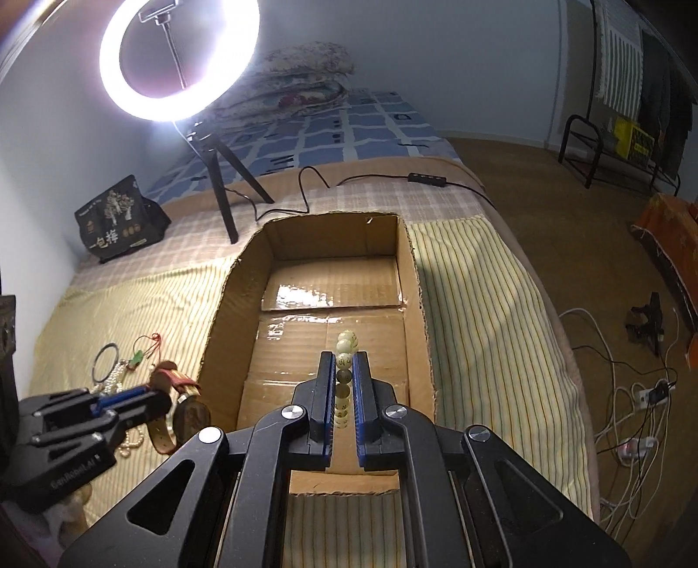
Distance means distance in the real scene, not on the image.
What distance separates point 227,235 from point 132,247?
0.25 meters

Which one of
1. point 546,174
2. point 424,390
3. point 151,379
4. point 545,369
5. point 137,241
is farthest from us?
point 546,174

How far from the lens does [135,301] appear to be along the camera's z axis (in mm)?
343

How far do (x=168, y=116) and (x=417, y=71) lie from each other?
1.45 m

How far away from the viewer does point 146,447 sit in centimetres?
20.0

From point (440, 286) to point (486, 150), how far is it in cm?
149.2

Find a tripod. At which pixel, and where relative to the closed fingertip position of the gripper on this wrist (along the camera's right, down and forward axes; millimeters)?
[218,175], offset (-194, -214, 228)

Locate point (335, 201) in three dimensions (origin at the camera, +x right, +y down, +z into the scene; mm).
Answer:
(-13, -146, 424)

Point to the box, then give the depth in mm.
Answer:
[227,297], 242 mm

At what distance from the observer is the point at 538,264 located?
71.3 centimetres

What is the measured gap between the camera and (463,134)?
138.7 cm

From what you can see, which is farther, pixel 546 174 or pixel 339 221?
pixel 546 174

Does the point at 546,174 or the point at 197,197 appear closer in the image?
the point at 197,197

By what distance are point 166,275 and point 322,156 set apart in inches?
17.61

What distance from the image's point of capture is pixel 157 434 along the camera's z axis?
11.8cm

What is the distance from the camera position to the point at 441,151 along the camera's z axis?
55.3 cm

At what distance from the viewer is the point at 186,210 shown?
19.84 inches

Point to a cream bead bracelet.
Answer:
(346, 350)

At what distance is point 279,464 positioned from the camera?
54mm

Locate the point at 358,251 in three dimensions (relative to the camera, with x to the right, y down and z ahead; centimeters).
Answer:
(1.8, -4.6, 32.1)
